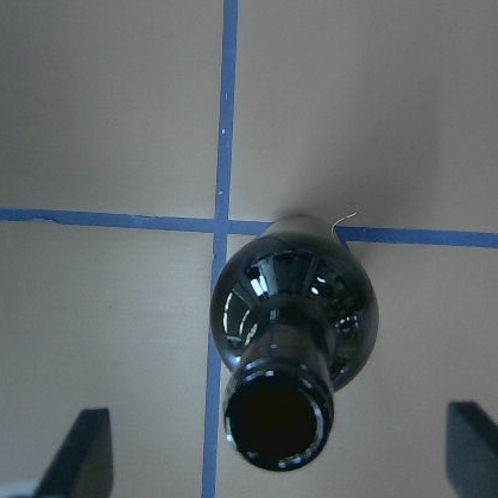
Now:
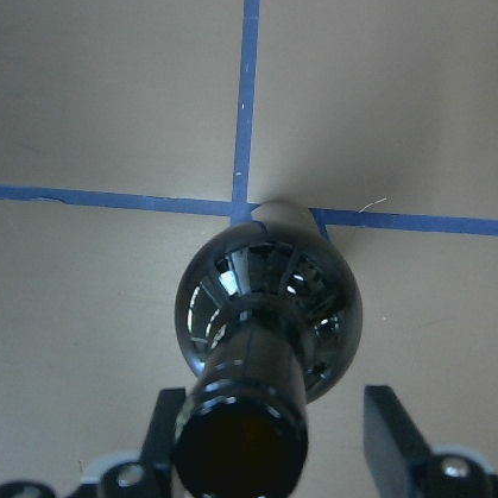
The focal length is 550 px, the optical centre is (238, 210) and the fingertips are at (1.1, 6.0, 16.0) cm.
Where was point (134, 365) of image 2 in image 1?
[125, 374]
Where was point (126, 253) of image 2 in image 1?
[117, 269]
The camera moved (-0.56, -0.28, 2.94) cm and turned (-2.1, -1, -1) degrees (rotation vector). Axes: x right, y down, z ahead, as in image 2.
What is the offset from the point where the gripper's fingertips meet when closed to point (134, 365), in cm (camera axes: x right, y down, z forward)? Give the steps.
In image 1: (125, 374)
Lens distortion: small
Corrected for the turn = (125, 374) rotated by (2.1, 1, 1) degrees = (133, 350)
Shift in y = 350 - 365 = -15 px
Pixels from centre = 350 - 210 = 140 px
Depth = (focal length × move down - pixels from centre × move ahead) / shift = (550 × (-0.28) - 140 × 2.94) / (-15) = (-154 - 411.6) / (-15) = -565.6 / (-15) = 37.7 cm
Right of the camera = (x - centre x) × depth / focal length = (134 - 238) × 37.7 / 550 = -7.1 cm
Down from the camera = (y - centre y) × depth / focal length = (365 - 210) × 37.7 / 550 = 10.6 cm
From the fingertips = (right, down, depth) - fingertips = (-7.1, 10.6, 37.7) - (1.1, 6.0, 16.0) = (-8.2, 4.6, 21.7) cm
Between the fingers? no
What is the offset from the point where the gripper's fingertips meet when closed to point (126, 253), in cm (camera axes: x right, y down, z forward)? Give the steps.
In image 1: (117, 269)
Lens distortion: small
Corrected for the turn = (117, 269) rotated by (2.1, 1, 1) degrees = (127, 246)
Shift in y = 246 - 253 = -7 px, too small to triangulate
Depth ≈ 37.6 cm
Right of the camera = (x - centre x) × depth / focal length = (126 - 238) × 37.6 / 550 = -7.7 cm
Down from the camera = (y - centre y) × depth / focal length = (253 - 210) × 37.6 / 550 = 2.9 cm
From the fingertips = (right, down, depth) - fingertips = (-7.7, 2.9, 37.6) - (1.1, 6.0, 16.0) = (-8.8, -3.1, 21.6) cm
Between the fingers? no
